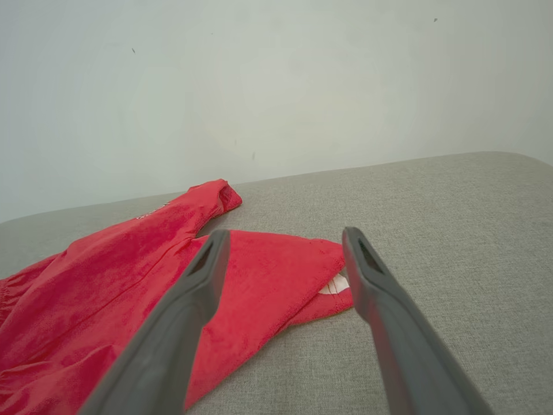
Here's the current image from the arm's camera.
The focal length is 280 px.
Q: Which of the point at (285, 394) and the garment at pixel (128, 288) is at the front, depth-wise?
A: the point at (285, 394)
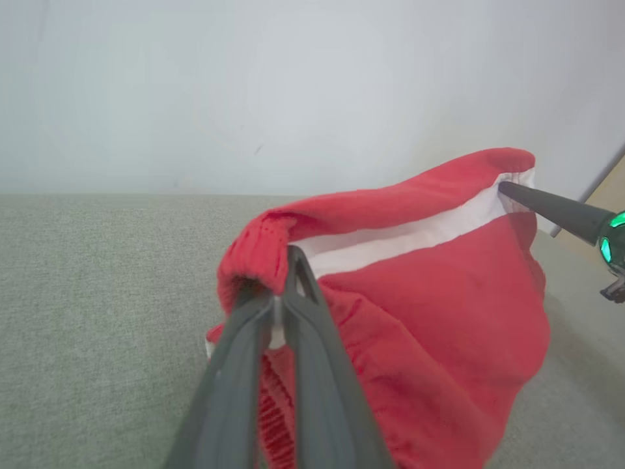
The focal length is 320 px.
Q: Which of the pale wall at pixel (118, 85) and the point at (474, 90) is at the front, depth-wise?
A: the pale wall at pixel (118, 85)
